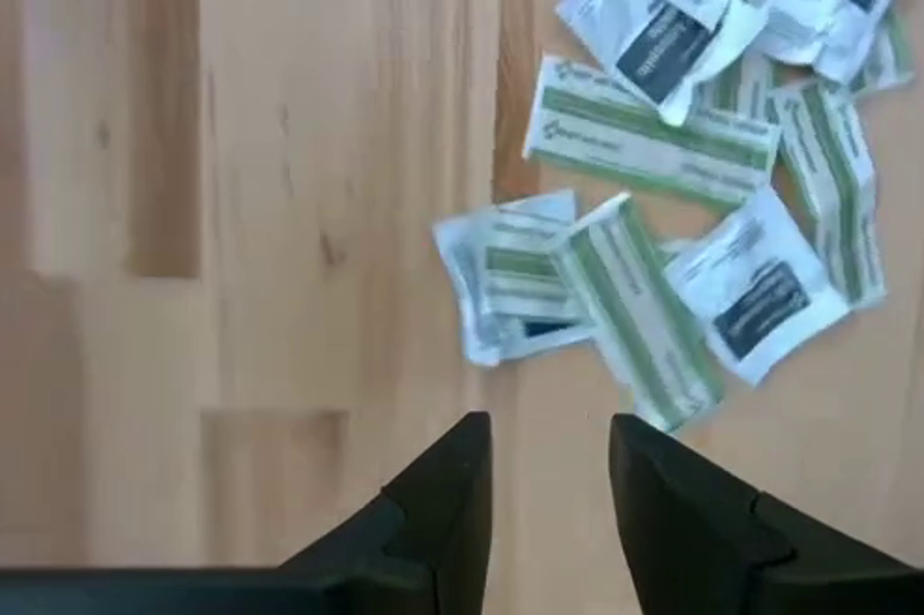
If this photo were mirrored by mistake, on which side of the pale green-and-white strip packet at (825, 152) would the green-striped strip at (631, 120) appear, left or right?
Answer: right
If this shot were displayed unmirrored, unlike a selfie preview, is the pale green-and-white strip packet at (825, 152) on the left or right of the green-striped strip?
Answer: right
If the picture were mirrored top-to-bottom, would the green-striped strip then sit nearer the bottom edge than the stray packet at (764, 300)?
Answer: yes
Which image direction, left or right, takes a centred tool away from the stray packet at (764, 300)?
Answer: left
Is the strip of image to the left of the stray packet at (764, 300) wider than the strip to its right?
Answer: yes
